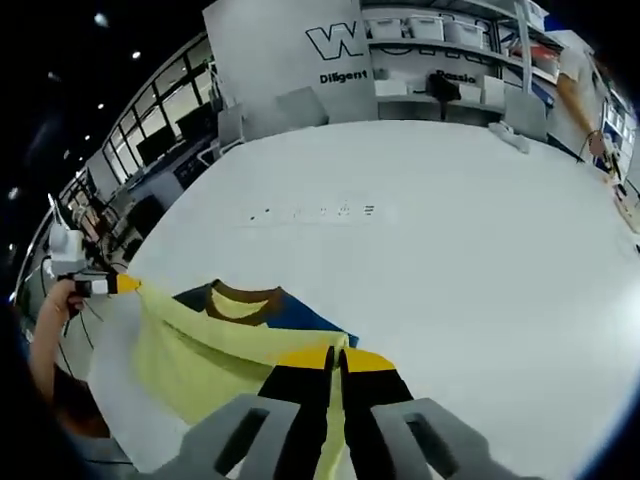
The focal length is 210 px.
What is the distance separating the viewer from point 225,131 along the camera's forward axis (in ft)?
5.315

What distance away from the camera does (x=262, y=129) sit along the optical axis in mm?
2058

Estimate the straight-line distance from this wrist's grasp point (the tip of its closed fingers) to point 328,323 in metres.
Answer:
0.102

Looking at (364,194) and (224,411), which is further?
(364,194)

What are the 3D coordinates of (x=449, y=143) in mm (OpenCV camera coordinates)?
(345, -317, 492)

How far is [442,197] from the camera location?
13.21 inches

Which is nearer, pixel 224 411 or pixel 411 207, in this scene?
pixel 224 411

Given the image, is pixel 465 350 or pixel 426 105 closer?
pixel 465 350

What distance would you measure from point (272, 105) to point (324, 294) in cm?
243.4

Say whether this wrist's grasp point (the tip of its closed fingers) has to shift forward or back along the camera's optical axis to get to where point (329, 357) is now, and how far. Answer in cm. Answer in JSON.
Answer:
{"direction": "back", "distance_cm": 2.9}

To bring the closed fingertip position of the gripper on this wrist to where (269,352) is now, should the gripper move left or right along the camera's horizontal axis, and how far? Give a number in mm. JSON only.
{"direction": "left", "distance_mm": 69}

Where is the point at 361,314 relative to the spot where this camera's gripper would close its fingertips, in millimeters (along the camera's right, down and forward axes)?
(22, 16, 102)

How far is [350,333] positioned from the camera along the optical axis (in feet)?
0.717

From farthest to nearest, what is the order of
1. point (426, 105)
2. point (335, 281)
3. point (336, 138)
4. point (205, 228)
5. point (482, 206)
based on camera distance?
point (426, 105) → point (336, 138) → point (205, 228) → point (482, 206) → point (335, 281)

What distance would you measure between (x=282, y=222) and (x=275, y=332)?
232mm

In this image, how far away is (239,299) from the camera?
10.66 inches

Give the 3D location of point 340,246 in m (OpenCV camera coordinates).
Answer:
(0.012, -0.007, 0.305)

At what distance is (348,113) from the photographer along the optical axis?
200.3 cm

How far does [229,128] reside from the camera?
1.588 meters

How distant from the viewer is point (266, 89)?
5.710 ft

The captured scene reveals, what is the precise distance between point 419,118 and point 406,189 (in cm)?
208.3

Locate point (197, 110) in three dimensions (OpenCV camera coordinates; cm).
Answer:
(-200.1, -209.4, 213.6)

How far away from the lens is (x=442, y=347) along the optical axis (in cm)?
18.3

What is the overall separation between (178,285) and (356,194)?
38.4 cm

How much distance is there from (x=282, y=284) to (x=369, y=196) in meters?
0.219

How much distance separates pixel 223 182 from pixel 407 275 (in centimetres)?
60.8

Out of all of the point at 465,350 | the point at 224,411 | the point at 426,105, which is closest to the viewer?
the point at 224,411
